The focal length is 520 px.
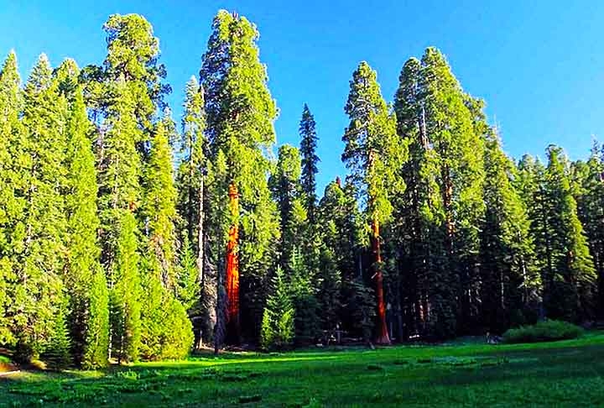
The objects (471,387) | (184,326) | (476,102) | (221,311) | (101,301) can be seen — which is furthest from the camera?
(476,102)

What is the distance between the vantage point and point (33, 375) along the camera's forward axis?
757 inches

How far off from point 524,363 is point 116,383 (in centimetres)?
1126

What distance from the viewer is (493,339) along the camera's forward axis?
110ft

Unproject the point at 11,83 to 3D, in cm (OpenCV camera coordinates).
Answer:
(-2373, -983, 4272)

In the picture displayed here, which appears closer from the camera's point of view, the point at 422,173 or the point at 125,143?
the point at 125,143

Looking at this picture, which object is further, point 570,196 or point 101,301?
point 570,196

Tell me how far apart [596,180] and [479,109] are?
13888 millimetres

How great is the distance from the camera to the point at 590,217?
5003cm

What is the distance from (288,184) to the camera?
55.9 meters

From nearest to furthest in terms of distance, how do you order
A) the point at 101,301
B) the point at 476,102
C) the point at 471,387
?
1. the point at 471,387
2. the point at 101,301
3. the point at 476,102

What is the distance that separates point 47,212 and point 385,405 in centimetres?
2043

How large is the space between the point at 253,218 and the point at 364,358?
15009 mm

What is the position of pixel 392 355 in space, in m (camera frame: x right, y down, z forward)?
(4.01, 6.73, 23.27)

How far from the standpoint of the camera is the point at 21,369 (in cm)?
2067

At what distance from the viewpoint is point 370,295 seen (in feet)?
118

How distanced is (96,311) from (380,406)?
56.1ft

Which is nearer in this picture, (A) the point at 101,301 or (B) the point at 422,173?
(A) the point at 101,301

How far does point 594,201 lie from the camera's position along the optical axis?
5012cm

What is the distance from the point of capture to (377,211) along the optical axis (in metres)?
37.1

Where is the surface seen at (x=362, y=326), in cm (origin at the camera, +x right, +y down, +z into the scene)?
(408, 819, 3512)

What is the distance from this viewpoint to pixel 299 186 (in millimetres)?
51969

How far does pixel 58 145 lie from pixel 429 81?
31.3m
